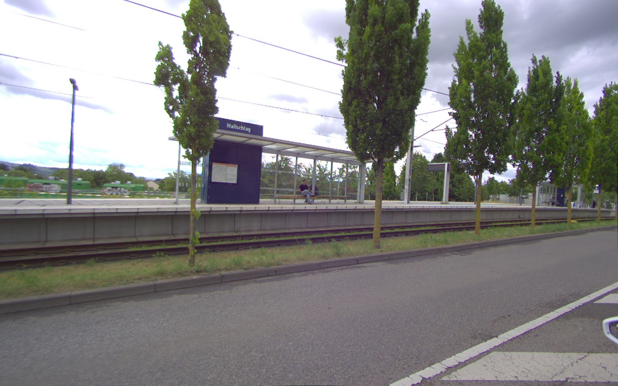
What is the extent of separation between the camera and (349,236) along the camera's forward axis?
1269 cm

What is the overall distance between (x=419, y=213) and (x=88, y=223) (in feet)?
56.1

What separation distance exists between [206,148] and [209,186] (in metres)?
7.70

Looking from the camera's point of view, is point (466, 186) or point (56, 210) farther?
point (466, 186)

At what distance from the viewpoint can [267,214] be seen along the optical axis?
45.9 feet

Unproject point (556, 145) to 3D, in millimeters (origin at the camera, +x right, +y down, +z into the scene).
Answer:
(11473, -2258, 14838)

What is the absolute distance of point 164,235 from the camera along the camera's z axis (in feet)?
34.1

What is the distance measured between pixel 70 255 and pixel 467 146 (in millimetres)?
13345

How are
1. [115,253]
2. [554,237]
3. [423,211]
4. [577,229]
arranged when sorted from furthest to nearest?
[423,211] → [577,229] → [554,237] → [115,253]

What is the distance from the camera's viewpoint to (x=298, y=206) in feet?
46.2

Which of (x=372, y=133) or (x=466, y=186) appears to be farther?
(x=466, y=186)

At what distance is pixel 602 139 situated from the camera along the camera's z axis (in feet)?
70.2

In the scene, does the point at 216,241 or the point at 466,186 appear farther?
the point at 466,186

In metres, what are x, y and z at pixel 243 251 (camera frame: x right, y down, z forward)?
(-2.00, 1.58, 9.35)

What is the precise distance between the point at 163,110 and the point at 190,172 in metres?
1.54

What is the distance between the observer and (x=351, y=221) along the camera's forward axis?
55.1 ft

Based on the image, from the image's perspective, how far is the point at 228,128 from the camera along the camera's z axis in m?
12.4

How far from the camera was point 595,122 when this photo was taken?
74.0ft

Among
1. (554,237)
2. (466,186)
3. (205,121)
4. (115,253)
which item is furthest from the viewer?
(466,186)

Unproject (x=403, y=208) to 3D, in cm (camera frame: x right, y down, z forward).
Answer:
(560, 77, 1918)

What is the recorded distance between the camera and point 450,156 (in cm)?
1339

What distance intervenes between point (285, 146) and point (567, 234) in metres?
12.8

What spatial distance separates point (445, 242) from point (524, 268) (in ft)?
8.12
